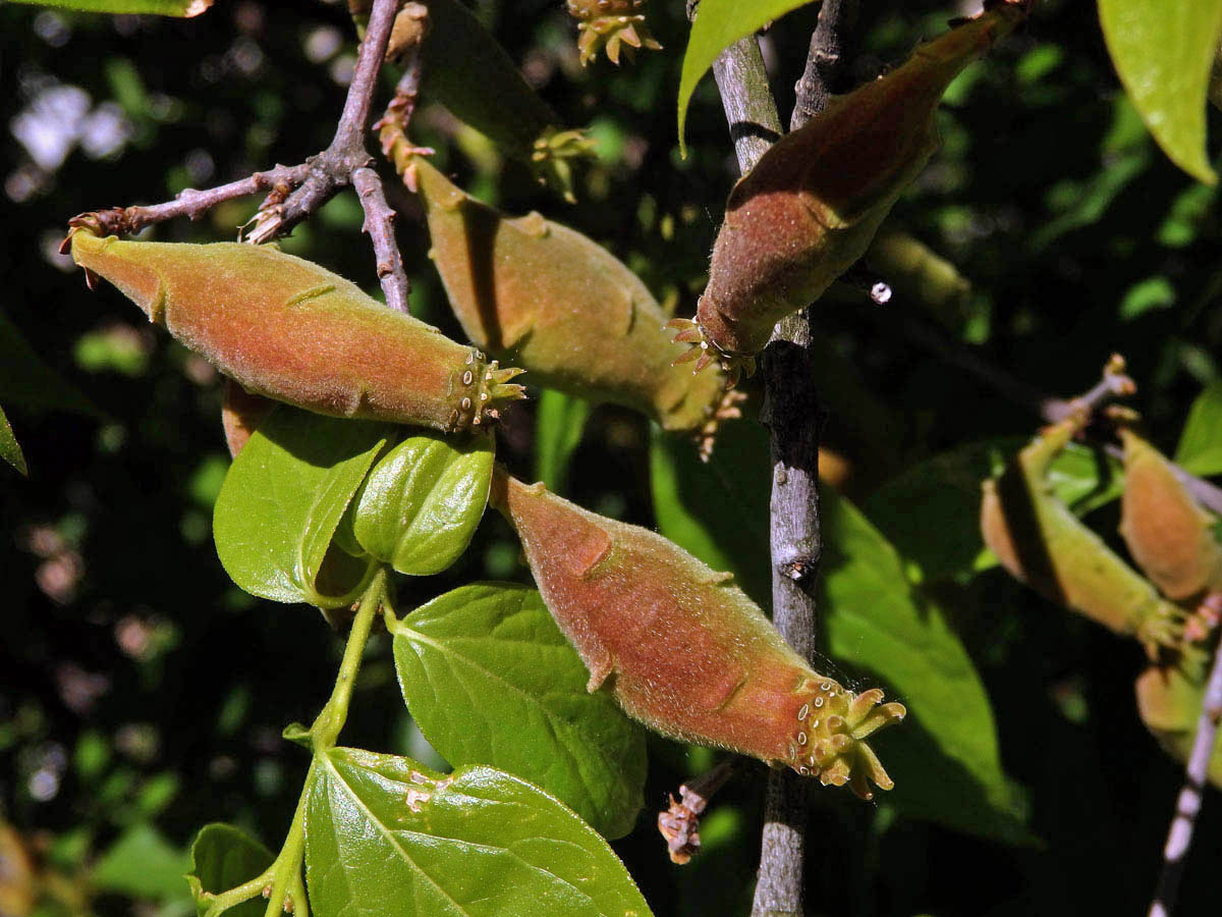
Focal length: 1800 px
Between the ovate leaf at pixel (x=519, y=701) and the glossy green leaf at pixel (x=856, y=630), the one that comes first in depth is the ovate leaf.
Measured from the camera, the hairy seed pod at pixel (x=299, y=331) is 15.3 cm away.
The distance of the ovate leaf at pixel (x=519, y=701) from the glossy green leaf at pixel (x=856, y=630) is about 5.3 cm.
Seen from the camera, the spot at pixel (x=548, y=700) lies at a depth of 16.1 cm.
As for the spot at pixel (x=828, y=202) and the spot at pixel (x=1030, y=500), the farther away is the spot at pixel (x=1030, y=500).
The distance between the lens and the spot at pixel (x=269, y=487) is 16.5 cm.
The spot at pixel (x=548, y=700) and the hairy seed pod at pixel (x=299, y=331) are 3.9 cm apart.
